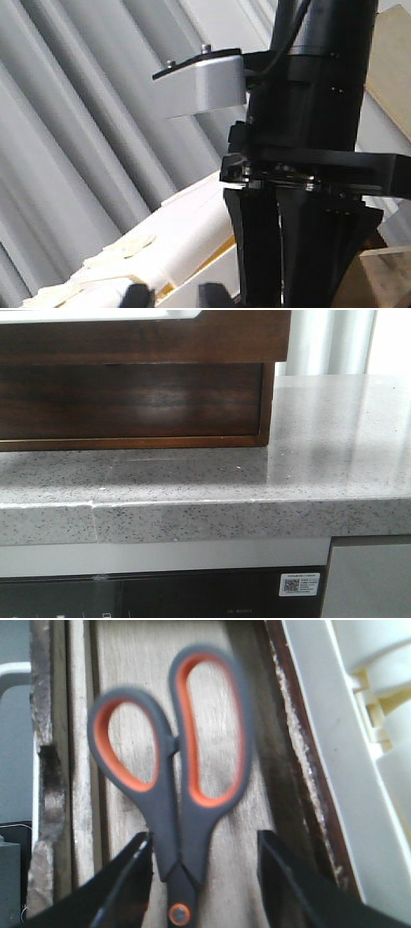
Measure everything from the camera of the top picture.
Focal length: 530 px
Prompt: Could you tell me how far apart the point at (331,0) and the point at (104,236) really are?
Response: 66.1 centimeters

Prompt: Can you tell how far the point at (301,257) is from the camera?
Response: 26.6 centimeters

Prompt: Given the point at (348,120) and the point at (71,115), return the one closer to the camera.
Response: The point at (348,120)

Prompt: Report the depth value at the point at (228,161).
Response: 30.5 centimeters

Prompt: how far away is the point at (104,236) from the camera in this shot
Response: 86.2 centimeters

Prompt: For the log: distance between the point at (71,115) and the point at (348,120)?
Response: 73.8 centimeters

